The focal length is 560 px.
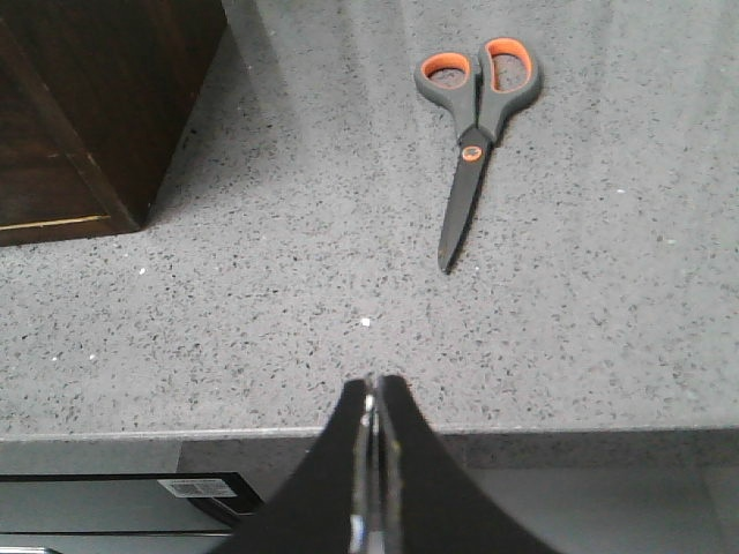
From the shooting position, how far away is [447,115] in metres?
0.356

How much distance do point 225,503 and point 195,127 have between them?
25.1 centimetres

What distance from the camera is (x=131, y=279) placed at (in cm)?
30.6

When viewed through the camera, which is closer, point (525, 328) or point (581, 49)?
point (525, 328)

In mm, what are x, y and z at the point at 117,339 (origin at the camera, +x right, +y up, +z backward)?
(-127, -37, -281)

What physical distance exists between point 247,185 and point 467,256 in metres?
0.146

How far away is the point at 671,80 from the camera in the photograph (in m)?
0.340

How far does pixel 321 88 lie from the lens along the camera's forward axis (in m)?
0.402

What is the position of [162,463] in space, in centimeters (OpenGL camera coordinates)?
(-9.7, -9.1, -26.2)

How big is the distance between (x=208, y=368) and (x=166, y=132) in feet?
0.595

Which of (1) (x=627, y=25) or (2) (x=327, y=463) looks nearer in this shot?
(2) (x=327, y=463)

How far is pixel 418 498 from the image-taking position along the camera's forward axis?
0.073m

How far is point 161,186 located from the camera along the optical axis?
35.5 cm

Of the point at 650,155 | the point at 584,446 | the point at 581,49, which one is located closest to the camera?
the point at 584,446

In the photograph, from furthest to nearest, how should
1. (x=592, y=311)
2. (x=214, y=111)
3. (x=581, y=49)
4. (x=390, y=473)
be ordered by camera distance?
1. (x=214, y=111)
2. (x=581, y=49)
3. (x=592, y=311)
4. (x=390, y=473)

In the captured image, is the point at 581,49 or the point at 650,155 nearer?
the point at 650,155

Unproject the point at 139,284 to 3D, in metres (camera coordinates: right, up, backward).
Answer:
(-0.125, -0.010, -0.303)

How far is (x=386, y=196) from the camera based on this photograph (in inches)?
12.45

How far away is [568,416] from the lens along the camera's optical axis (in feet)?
0.713

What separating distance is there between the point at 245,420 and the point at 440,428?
8.2 centimetres

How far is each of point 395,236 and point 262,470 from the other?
131 mm

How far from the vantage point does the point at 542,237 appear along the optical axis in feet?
0.913

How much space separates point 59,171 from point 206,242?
81 millimetres
